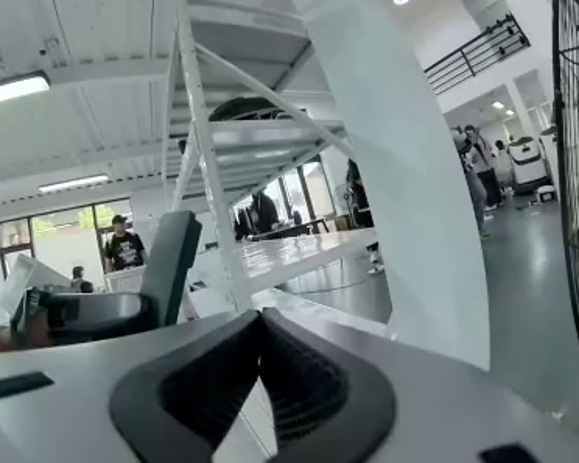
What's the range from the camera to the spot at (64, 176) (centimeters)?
286.2 cm

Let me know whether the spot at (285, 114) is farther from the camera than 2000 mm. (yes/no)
no

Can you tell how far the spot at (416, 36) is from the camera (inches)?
157.4 in

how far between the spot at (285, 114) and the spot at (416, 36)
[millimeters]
5829 mm

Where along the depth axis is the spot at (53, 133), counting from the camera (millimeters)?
2011 mm

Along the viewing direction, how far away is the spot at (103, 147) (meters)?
2.855 m

